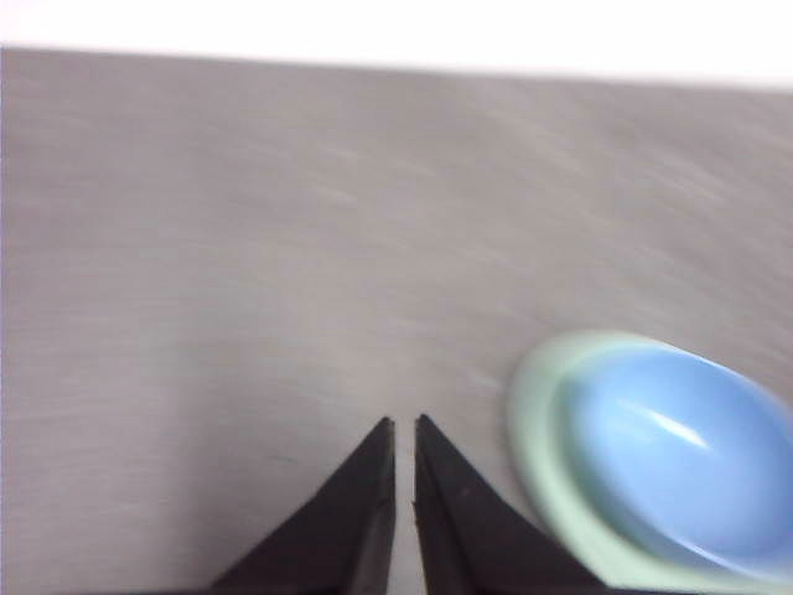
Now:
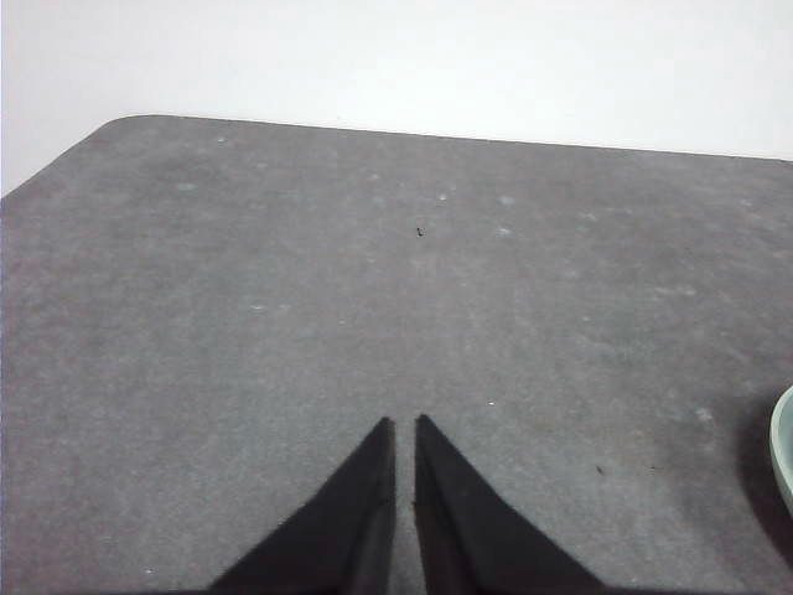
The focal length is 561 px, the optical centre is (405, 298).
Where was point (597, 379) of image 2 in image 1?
[411, 363]
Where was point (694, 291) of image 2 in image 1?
[503, 258]
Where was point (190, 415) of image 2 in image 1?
[45, 452]
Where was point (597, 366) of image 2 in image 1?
[413, 349]
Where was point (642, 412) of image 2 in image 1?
[443, 390]
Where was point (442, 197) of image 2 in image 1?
[286, 159]
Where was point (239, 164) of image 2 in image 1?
[62, 123]
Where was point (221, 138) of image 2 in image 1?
[37, 84]
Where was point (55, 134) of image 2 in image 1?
out of view
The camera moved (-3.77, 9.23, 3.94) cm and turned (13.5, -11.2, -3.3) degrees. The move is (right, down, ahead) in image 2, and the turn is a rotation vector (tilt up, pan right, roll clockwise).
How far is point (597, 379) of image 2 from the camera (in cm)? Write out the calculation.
Same point in image 1: (411, 363)
Lens distortion: small
With the camera's turn undone = (411, 363) rotated by (-13.5, 11.2, 3.3) degrees = (518, 510)
Shift in y = 510 − 379 = 131 px
Pixels from centre = 510 − 298 = 212 px
Depth = (focal length × move down − pixels from centre × move ahead) ÷ shift = (561 × 9.23 − 212 × 3.94) ÷ 131 = (5178.03 − 835.28) ÷ 131 = 4342.75 ÷ 131 = 33.2 cm
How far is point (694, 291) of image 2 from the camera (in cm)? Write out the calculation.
Same point in image 1: (503, 258)
Lens distortion: small
With the camera's turn undone = (503, 258) rotated by (-13.5, 11.2, 3.3) degrees = (622, 402)
Shift in y = 402 − 291 = 111 px
Pixels from centre = 402 − 298 = 104 px
Depth = (focal length × move down − pixels from centre × move ahead) ÷ shift = (561 × 9.23 − 104 × 3.94) ÷ 111 = (5178.03 − 409.76) ÷ 111 = 4768.27 ÷ 111 = 43.0 cm
